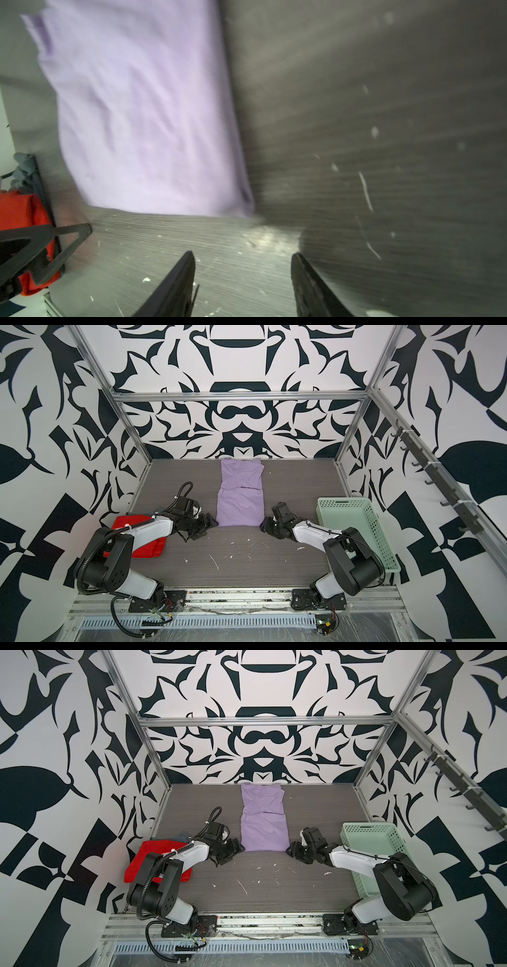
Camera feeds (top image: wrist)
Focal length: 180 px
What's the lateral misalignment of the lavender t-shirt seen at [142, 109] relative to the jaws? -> left by 6.1cm
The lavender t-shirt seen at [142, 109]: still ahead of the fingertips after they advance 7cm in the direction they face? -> no
